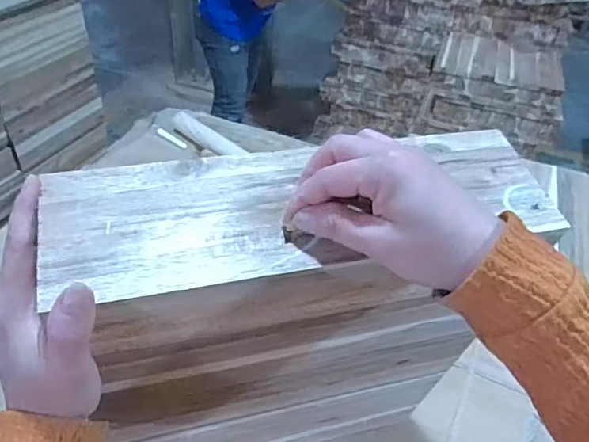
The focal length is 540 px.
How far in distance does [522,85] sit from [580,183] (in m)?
0.913

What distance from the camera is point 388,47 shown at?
84.86 inches

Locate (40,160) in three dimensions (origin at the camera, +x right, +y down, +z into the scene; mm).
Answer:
(-738, -176, 1572)

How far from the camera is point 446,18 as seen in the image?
2.016 m

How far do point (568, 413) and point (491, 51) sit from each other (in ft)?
5.978

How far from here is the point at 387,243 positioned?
0.288 meters

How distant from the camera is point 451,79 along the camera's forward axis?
5.897 ft

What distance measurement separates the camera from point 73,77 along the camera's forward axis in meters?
1.573

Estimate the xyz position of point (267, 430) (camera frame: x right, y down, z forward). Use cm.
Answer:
(-2.8, 21.2, 54.8)

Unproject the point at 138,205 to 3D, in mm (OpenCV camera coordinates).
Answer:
(-95, -9, 329)

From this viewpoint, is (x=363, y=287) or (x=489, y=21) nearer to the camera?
(x=363, y=287)

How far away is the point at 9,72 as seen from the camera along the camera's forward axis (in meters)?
1.384

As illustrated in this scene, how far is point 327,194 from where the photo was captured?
0.996ft

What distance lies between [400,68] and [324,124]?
0.429m

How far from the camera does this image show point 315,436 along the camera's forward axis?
60.5 cm

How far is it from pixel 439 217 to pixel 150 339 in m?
0.184

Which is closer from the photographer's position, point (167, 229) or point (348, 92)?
point (167, 229)

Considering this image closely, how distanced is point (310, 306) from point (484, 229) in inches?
5.03

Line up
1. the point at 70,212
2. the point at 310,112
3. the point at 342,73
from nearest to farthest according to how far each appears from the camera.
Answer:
the point at 70,212 < the point at 342,73 < the point at 310,112

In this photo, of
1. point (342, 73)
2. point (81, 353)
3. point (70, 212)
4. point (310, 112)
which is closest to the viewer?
point (81, 353)

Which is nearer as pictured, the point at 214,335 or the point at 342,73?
the point at 214,335

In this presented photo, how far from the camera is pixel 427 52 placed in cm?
212.6

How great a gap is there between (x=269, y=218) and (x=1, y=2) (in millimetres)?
1329
